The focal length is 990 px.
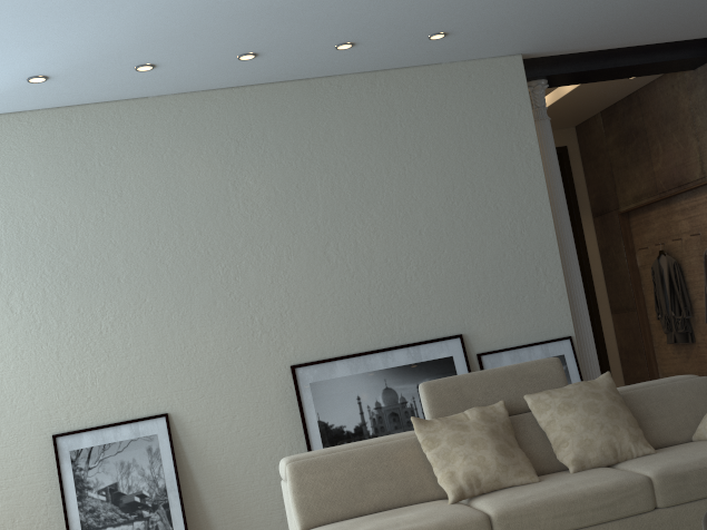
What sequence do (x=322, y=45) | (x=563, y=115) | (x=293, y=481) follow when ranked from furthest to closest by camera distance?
(x=563, y=115) → (x=322, y=45) → (x=293, y=481)

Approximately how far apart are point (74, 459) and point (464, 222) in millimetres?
2961

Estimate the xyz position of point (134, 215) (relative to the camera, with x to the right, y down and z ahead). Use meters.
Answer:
(-1.39, -0.31, 6.29)

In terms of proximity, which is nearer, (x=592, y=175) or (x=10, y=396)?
(x=10, y=396)

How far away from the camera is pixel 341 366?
6426 mm

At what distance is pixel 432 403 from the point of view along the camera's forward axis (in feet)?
16.4

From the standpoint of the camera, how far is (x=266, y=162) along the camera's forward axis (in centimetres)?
651

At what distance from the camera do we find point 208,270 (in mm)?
6347

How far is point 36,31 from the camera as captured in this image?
16.2 feet

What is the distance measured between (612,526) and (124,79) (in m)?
3.75

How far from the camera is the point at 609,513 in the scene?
438cm

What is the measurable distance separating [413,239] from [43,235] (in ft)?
7.79

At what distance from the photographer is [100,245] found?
245 inches

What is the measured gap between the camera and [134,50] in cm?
547

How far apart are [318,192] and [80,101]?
5.26 ft

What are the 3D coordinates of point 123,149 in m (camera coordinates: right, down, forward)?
(-1.46, -0.73, 6.32)

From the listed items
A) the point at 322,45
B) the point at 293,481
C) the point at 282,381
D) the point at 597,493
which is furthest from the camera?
the point at 282,381

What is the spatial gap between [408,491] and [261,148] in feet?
8.89

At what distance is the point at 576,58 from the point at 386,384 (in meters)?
2.89

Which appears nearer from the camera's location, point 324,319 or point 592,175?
point 324,319

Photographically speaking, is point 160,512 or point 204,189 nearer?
point 160,512

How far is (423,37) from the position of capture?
617cm

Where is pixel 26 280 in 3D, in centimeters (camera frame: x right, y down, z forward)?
(-201, 9, 611)
